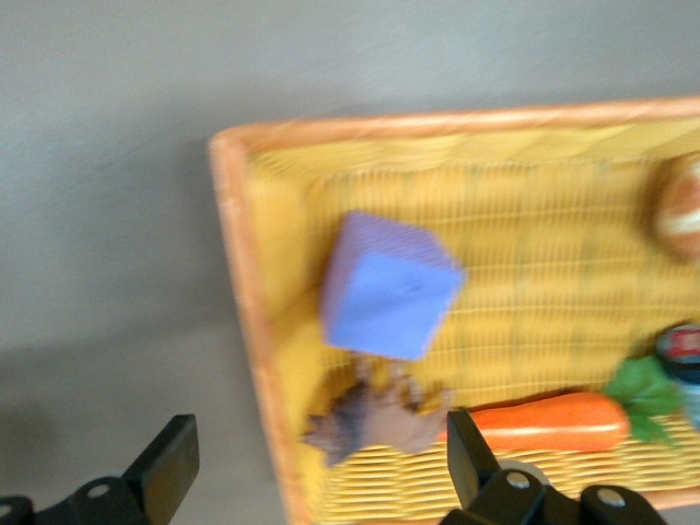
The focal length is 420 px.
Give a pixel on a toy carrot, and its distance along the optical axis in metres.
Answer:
[546,426], 0.322 metres

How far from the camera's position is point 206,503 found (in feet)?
1.20

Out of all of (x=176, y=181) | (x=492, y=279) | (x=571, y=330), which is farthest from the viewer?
(x=571, y=330)

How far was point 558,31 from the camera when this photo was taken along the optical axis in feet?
0.84

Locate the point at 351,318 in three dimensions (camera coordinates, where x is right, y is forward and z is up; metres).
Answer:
(0.000, 0.234, -0.030)

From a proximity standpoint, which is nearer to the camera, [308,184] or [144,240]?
[308,184]

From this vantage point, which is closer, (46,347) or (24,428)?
(46,347)

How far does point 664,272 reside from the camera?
0.31m

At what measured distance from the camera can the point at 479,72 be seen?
0.861ft

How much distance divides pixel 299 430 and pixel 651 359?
27.5 centimetres

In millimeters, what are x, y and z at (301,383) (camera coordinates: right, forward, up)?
(-33, 275, -77)

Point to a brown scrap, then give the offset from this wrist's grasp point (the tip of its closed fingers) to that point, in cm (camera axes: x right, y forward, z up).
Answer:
[372,421], offset (2.4, 11.4, -4.4)

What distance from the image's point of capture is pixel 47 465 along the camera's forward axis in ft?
1.12

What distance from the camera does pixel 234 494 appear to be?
1.198 ft

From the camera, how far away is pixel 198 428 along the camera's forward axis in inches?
13.34

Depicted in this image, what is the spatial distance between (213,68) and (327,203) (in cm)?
10.6

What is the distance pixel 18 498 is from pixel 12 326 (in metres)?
0.26

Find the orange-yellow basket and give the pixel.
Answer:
[246, 318]

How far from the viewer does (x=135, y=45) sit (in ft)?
0.81

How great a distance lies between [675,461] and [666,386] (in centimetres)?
6.5

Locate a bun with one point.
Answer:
(680, 213)

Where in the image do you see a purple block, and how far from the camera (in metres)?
(387, 287), 0.227 metres
